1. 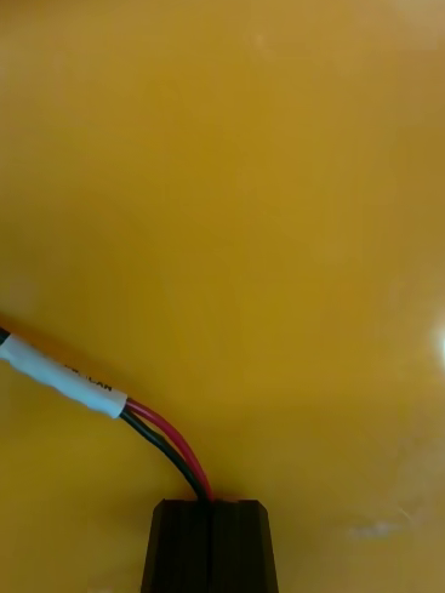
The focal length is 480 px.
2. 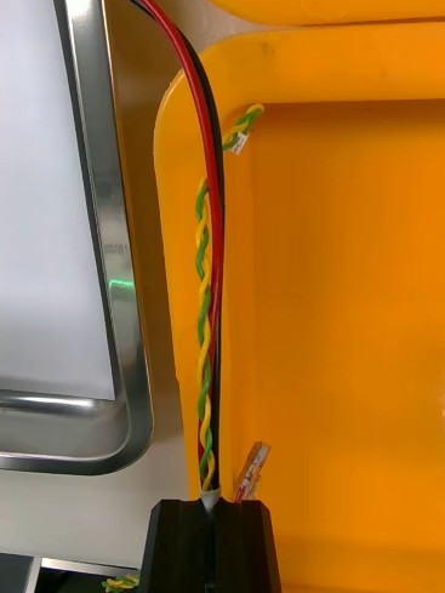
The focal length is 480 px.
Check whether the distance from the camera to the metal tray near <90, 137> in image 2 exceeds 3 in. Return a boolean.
true

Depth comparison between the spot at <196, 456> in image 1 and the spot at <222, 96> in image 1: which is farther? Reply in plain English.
Between the spot at <196, 456> in image 1 and the spot at <222, 96> in image 1, the one lying at greater depth is the spot at <196, 456> in image 1.

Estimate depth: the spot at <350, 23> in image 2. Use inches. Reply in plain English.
The camera sees the spot at <350, 23> in image 2 at a depth of 4.0 in.

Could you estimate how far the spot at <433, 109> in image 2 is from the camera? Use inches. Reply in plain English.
Relative to the camera, the spot at <433, 109> in image 2 sits at a depth of 6.5 in.

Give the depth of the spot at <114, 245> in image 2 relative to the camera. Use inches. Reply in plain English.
The spot at <114, 245> in image 2 sits 6.7 in from the camera.

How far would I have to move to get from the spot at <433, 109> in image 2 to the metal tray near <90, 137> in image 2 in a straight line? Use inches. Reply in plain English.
Taking depth into account, the spot at <433, 109> in image 2 and the metal tray near <90, 137> in image 2 are 4.6 in apart.

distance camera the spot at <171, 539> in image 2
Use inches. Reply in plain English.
The spot at <171, 539> in image 2 sits 3.8 in from the camera.

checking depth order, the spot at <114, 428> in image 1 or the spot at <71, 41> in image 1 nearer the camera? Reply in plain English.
Of the spot at <114, 428> in image 1 and the spot at <71, 41> in image 1, the lower depth value goes to the spot at <71, 41> in image 1.

